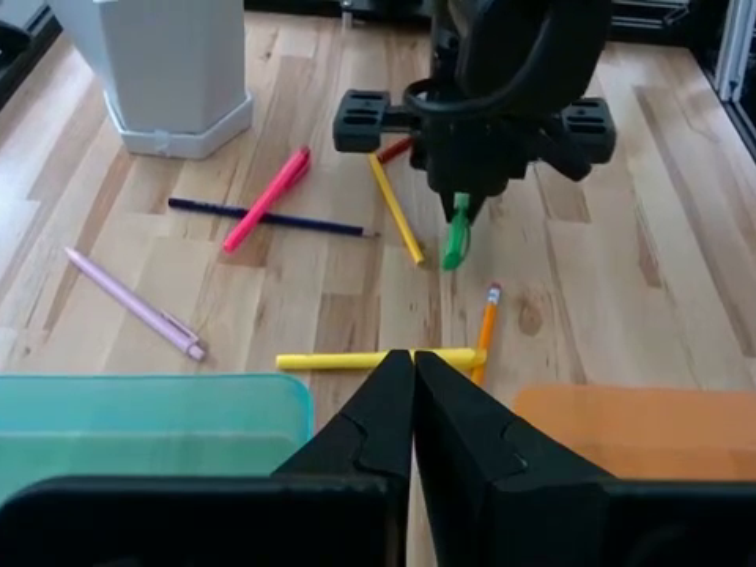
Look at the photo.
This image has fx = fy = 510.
Someone named the side of the pale pink pen near (x=131, y=303) that the orange pencil near (x=487, y=323) is on and got it wrong. Which side did they name, right or left? left
If something is placed just right of the yellow-orange pencil near (x=396, y=208) in the picture, is it on the side of the yellow-orange pencil near (x=396, y=208) that faces the dark blue pencil near (x=273, y=219)? no
Suppose the image were accidentally flipped horizontally. Would the dark blue pencil near (x=273, y=219) then show up to the left or right of the pale pink pen near (x=131, y=303)? left
